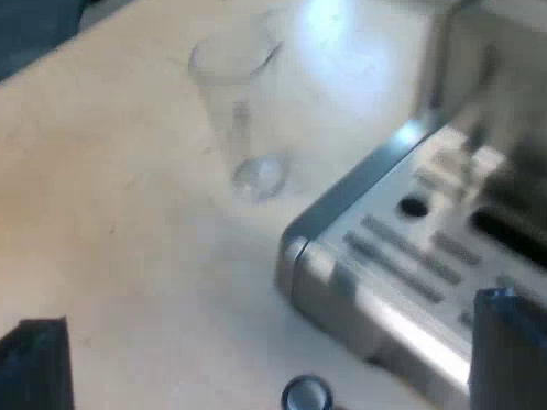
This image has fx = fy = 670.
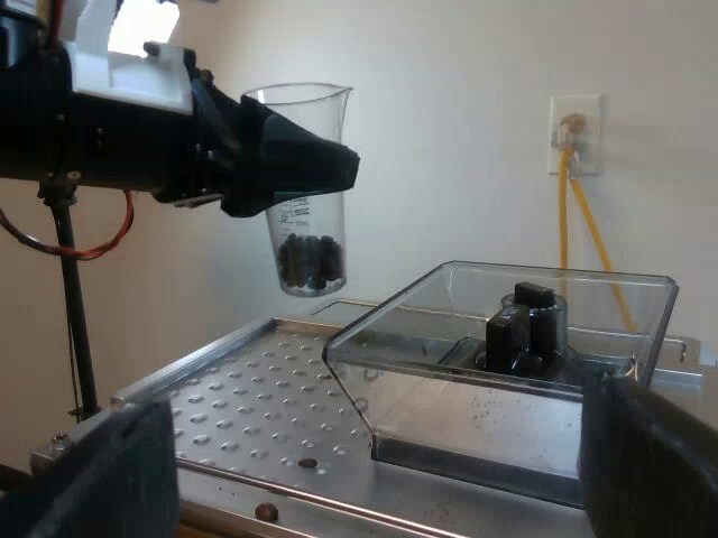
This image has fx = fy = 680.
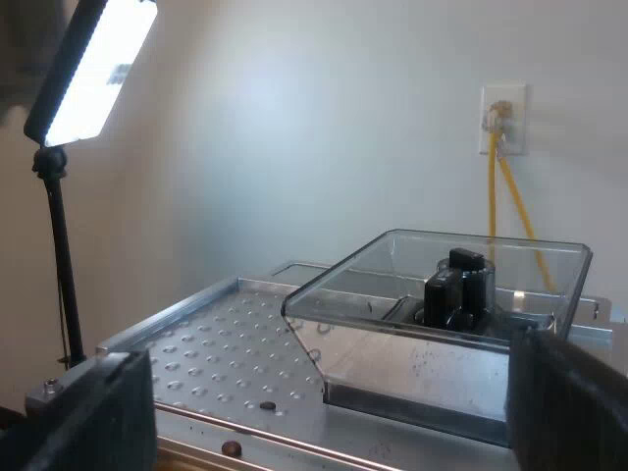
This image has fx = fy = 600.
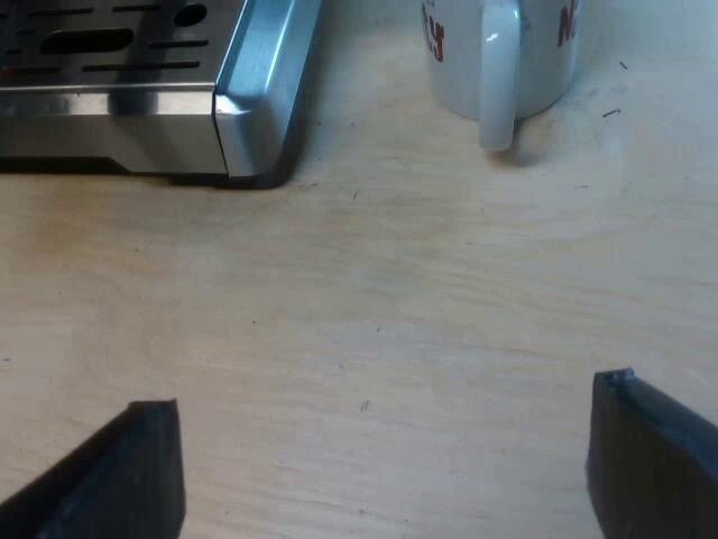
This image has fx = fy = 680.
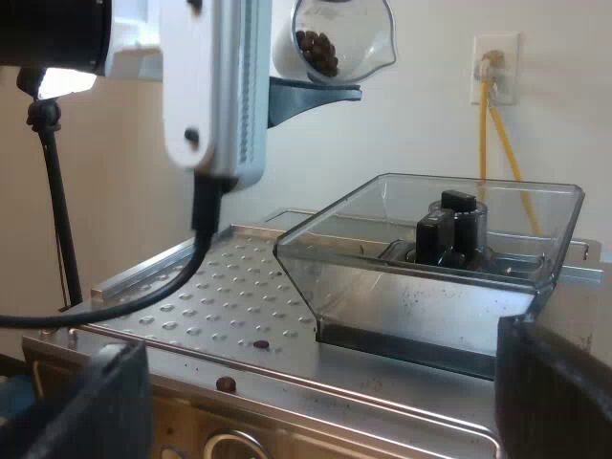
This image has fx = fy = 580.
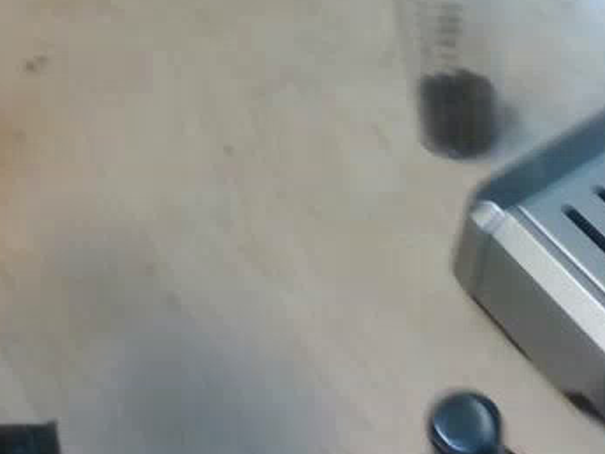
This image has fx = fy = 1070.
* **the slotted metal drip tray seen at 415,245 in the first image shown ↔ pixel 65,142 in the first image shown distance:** 32 centimeters
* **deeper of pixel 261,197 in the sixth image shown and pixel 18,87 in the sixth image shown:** Pixel 18,87 in the sixth image shown
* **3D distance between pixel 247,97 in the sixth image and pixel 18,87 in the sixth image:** 13 centimeters
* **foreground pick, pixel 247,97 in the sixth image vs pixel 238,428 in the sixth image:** Pixel 238,428 in the sixth image
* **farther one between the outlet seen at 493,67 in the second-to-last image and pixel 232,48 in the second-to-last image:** The outlet seen at 493,67 in the second-to-last image
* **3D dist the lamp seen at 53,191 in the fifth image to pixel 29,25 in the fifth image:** 104 centimeters
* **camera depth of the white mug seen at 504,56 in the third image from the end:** 29 centimeters
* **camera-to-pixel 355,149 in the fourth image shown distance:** 38 centimeters
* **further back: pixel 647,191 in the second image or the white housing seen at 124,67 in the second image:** Pixel 647,191 in the second image
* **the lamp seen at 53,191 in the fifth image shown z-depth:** 120 centimeters
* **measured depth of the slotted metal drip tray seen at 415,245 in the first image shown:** 38 centimeters
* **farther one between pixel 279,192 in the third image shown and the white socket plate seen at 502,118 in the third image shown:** Pixel 279,192 in the third image shown
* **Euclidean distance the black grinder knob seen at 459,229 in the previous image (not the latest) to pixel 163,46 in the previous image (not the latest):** 21 centimeters
